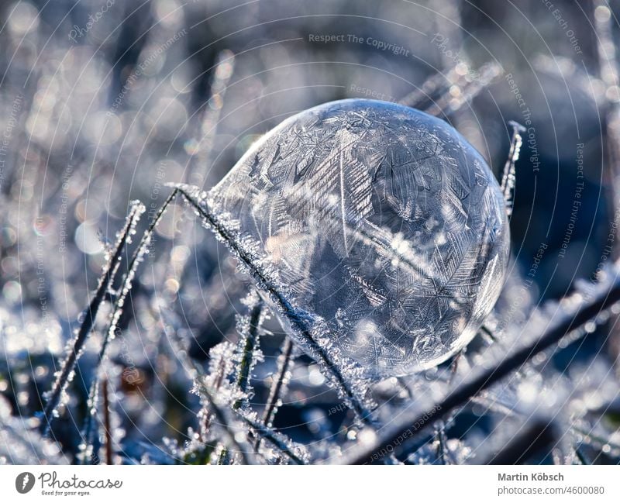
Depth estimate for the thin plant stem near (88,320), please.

12.6 centimetres

